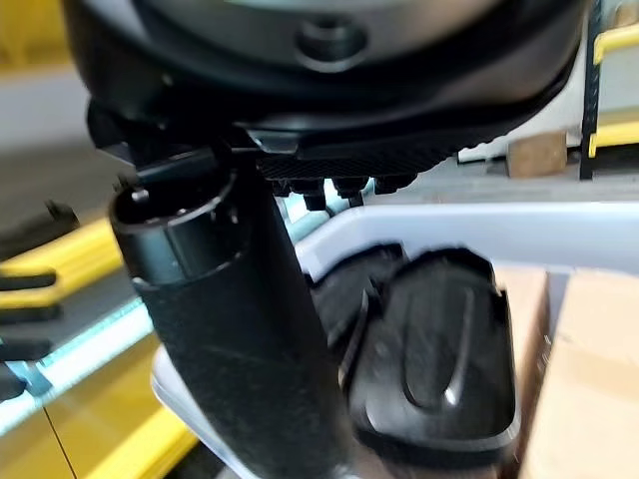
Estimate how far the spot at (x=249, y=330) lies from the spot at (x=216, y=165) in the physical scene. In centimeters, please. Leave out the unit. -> 3.3
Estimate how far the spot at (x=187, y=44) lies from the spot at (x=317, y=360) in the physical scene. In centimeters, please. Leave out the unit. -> 6.8
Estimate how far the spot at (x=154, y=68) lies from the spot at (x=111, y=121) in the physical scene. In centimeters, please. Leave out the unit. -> 1.5
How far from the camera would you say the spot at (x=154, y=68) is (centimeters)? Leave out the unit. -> 4.5
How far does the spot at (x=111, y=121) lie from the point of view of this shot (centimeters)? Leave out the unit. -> 5.3
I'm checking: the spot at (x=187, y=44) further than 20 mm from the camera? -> Yes
